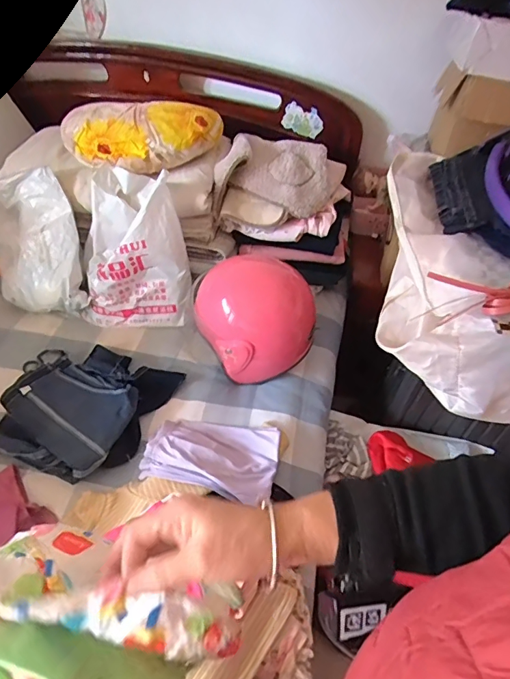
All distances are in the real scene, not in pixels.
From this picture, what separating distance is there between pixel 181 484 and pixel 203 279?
0.415 meters

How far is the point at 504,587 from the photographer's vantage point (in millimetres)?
192

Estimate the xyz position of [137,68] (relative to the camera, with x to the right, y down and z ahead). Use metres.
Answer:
(-0.318, -0.731, 1.229)

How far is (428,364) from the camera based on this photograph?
2.516 feet

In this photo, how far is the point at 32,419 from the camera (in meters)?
0.864

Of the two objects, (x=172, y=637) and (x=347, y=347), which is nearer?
(x=172, y=637)

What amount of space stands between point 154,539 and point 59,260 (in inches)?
33.87

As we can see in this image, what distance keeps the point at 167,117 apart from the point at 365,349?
30.75 inches

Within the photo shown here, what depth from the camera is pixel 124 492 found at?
0.800 meters

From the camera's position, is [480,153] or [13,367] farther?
[13,367]

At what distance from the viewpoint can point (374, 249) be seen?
134.4 centimetres

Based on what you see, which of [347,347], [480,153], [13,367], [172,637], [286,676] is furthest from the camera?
[347,347]

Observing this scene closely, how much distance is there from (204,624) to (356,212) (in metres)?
1.156

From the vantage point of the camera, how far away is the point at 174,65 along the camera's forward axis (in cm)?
121.2

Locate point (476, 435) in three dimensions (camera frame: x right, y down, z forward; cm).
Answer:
(55.6, 24.1, 114.4)

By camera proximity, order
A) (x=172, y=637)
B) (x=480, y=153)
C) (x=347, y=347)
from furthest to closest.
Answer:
(x=347, y=347)
(x=480, y=153)
(x=172, y=637)

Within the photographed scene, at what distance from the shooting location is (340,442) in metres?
0.998

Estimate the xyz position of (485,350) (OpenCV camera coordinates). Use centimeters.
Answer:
(36.8, 1.8, 72.8)

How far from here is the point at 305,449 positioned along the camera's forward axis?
0.911 metres

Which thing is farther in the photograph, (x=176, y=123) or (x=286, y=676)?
(x=176, y=123)

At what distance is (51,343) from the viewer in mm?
1036

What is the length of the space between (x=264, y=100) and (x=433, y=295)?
0.760 metres

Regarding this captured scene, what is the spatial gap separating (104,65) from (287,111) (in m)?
0.514
